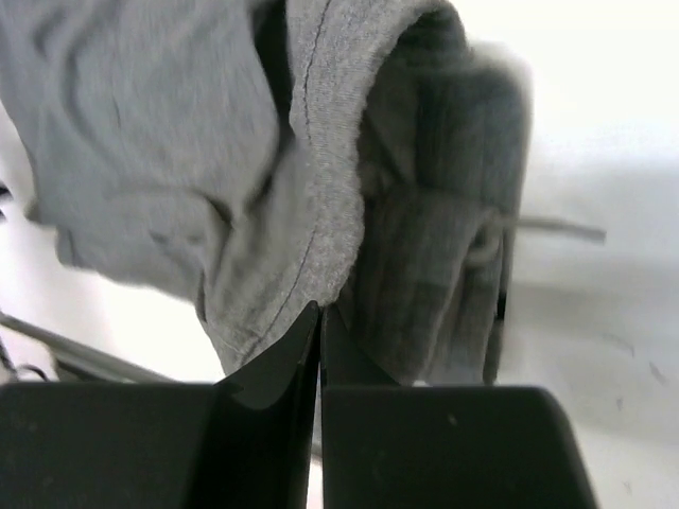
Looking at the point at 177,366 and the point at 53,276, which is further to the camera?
the point at 53,276

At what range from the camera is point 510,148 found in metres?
0.195

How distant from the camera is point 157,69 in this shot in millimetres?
281

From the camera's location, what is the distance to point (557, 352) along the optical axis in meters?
0.226

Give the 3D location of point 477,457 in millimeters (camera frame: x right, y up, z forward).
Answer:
(10, -14, 30)

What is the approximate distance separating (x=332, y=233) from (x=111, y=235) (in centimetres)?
32.0

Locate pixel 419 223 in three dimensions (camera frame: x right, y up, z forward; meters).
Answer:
(0.041, 0.019, 0.213)

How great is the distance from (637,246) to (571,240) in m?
0.027

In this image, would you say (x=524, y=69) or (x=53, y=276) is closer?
(x=524, y=69)

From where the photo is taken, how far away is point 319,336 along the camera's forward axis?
11.0 centimetres

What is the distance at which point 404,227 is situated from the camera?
216 millimetres

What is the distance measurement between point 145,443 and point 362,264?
7.55 inches

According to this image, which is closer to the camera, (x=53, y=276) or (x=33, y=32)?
(x=33, y=32)

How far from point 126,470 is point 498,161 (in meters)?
0.204

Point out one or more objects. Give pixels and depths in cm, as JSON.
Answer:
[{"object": "shorts", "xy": [138, 138], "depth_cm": 31.8}]

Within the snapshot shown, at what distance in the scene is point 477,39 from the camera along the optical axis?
18.8cm

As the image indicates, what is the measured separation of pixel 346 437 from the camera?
0.101 ft

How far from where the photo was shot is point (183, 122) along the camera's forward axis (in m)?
0.288
